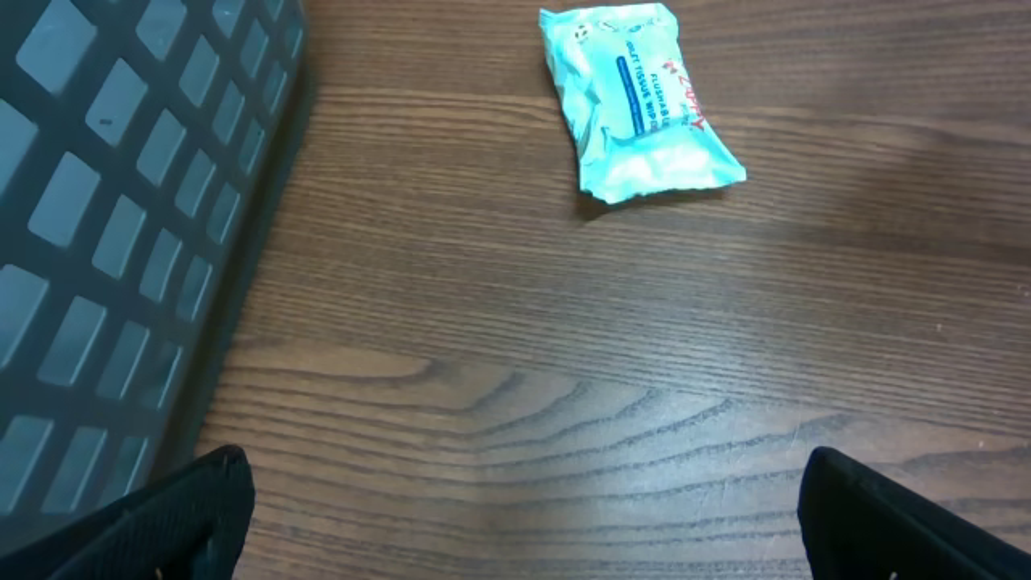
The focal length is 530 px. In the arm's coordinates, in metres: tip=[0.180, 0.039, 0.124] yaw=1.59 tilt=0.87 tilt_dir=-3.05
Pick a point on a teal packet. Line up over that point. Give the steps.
Teal packet: pixel (650, 147)
Where the gripper would land: (541, 500)
Offset right in the picture ≈ 0.054 m
Offset up in the picture ≈ 0.157 m
Picture right, in the arm's axes = (cos(yaw), sin(yaw)) = (cos(1.59), sin(1.59)) = (-0.019, 1.000)
Picture up, in the arm's axes = (-sin(yaw), cos(yaw)) = (-1.000, -0.019)
Move = offset right × picture right + offset up × picture up = 0.054 × (-0.019, 1.000) + 0.157 × (-1.000, -0.019) = (-0.158, 0.051) m
Goal = tip + move = (0.180, 0.039) + (-0.158, 0.051) = (0.022, 0.090) m
Distance to move = √((-0.158)² + 0.051²) = 0.166 m
Already lined up (within 0.02 m)? 0.166 ≥ 0.02, so no
